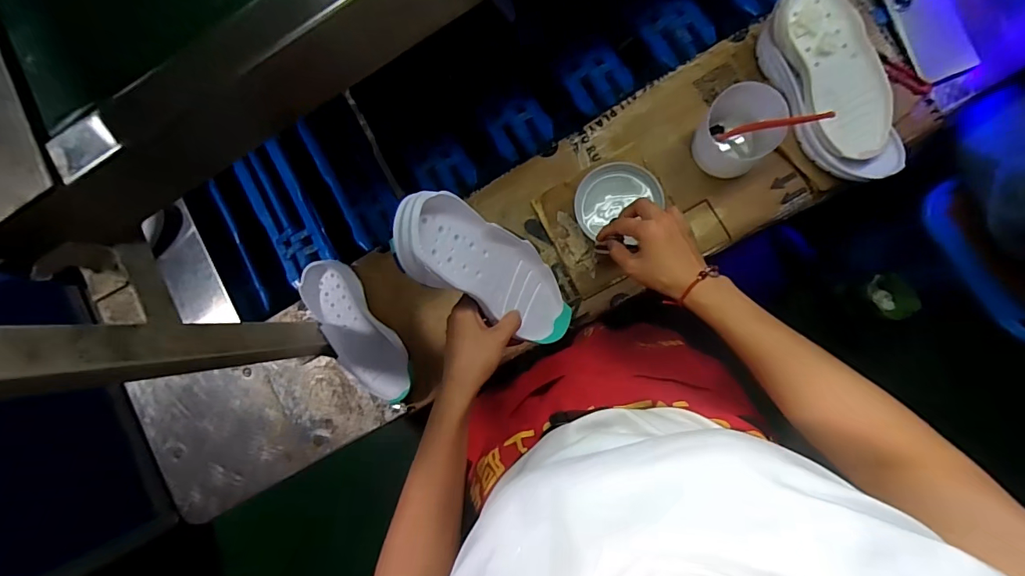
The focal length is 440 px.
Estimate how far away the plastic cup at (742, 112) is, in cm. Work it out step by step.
Edges: (778, 91), (701, 169)
True size: about 14.3 cm
Size in the image = sqrt((778 - 701)^2 + (169 - 91)^2) = 110 px
Distance from the camera = focal length * true size / size in the image = 440 * 14.3 / 110 = 57.2 cm
